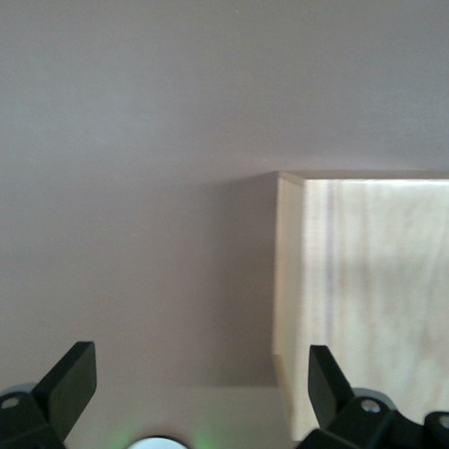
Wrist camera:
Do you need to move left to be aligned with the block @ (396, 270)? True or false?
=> False
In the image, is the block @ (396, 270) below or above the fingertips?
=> Above
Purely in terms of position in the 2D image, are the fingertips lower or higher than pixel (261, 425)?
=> Higher
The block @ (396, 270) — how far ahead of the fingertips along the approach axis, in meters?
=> 0.264 m
